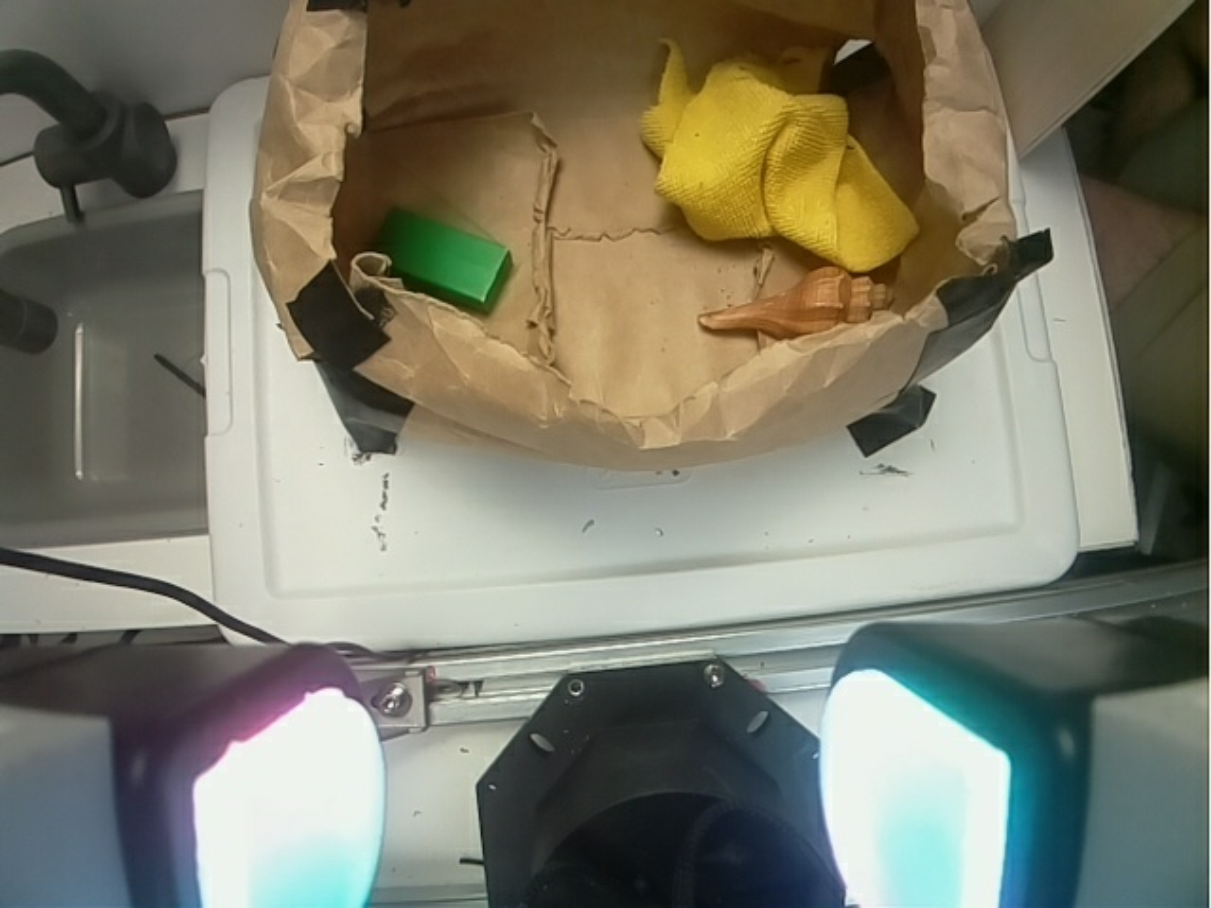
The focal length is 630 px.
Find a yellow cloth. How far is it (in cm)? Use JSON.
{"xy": [763, 159], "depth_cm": 26.9}
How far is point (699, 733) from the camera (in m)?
0.260
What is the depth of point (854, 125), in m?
0.288
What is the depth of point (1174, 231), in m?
0.373
